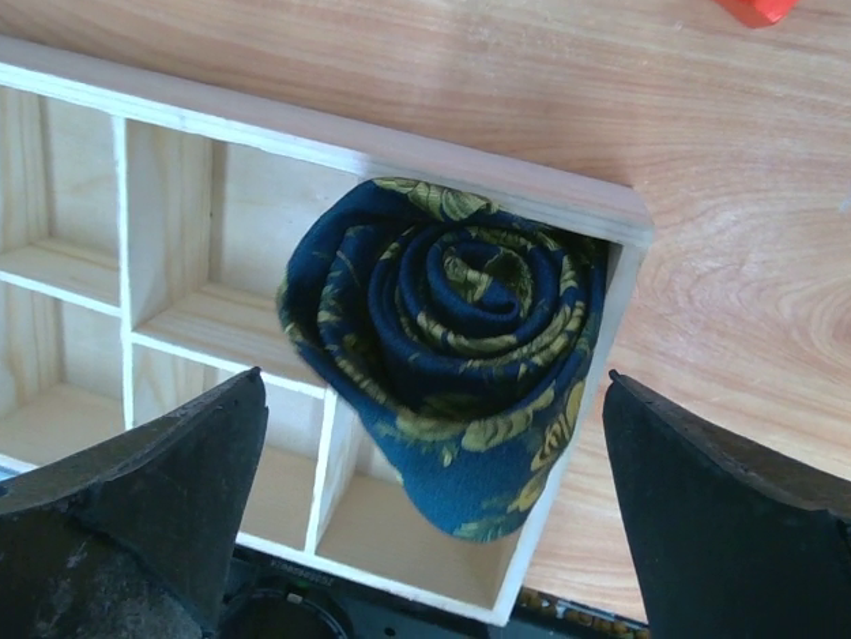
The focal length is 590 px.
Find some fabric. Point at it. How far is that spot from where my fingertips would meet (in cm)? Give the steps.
Where the fingertips would meet: pixel (433, 386), depth ≈ 14.9 cm
Fabric: pixel (443, 294), depth ≈ 15.9 cm
Forward = object depth - fingertip depth = 15.9 - 14.9 = 1.0 cm
Right of the fingertips ≈ 0.2 cm
Down from the fingertips ≈ -2.3 cm
Distance = sqrt(forward^2 + right^2 + down^2) = sqrt(1.0^2 + 0.2^2 + (-2.3)^2) = 2.5 cm
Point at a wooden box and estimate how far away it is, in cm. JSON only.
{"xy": [90, 195], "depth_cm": 24.3}
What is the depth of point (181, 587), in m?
0.10
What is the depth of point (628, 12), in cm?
18.6
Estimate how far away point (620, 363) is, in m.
0.23
